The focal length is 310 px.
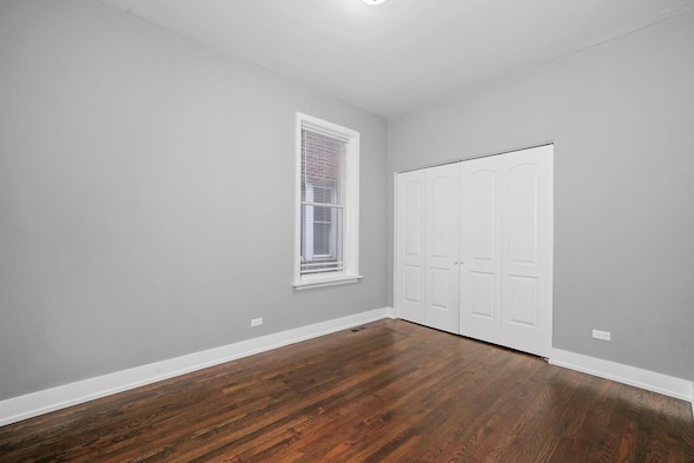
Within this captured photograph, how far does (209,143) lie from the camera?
3.05 m

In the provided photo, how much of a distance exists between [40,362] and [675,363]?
491cm

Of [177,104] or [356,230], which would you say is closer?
[177,104]

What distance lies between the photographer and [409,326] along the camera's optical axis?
4388 mm

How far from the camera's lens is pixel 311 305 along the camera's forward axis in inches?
154

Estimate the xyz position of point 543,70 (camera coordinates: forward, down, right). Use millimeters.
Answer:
(3389, -1716, 2090)

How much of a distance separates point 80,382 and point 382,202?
402 centimetres

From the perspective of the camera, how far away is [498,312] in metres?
3.72

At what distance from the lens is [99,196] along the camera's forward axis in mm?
2412

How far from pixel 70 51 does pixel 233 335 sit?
9.10 ft

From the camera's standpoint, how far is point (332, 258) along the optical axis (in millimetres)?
4414

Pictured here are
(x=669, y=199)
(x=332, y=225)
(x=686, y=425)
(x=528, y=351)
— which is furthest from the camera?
(x=332, y=225)

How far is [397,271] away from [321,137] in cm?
230

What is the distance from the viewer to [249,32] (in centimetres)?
288

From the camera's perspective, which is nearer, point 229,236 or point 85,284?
point 85,284

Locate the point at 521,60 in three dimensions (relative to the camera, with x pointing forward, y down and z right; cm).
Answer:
(334, -180, 183)

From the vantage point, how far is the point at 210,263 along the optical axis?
305 cm

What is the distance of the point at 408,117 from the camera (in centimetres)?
470

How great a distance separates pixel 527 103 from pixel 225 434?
13.7ft

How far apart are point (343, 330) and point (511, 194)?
2.68 meters

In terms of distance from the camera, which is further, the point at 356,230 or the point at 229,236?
the point at 356,230

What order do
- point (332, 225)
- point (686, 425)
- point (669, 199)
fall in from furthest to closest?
1. point (332, 225)
2. point (669, 199)
3. point (686, 425)

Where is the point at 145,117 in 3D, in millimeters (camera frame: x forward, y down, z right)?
(2654, -994, -1759)
